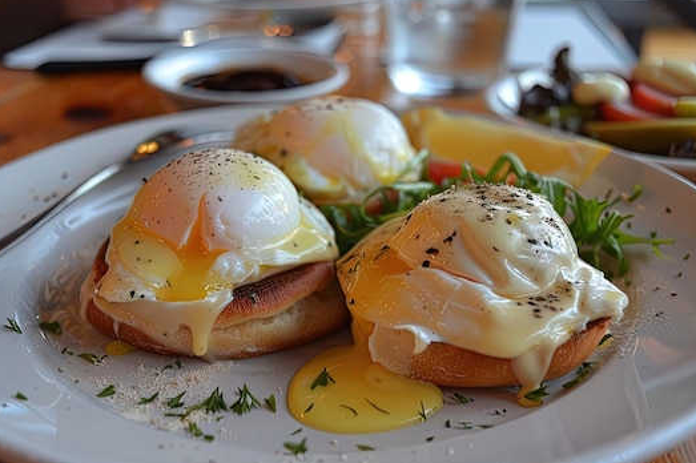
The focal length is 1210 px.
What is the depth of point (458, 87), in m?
0.783
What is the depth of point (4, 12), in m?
1.043
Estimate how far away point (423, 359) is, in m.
0.449
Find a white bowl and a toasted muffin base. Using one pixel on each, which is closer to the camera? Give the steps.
White bowl: at (242, 59), depth ≈ 76.0 cm
Toasted muffin base: at (244, 317), depth ≈ 47.4 cm
Comparison: 47.4 < 76.0
Answer: toasted muffin base
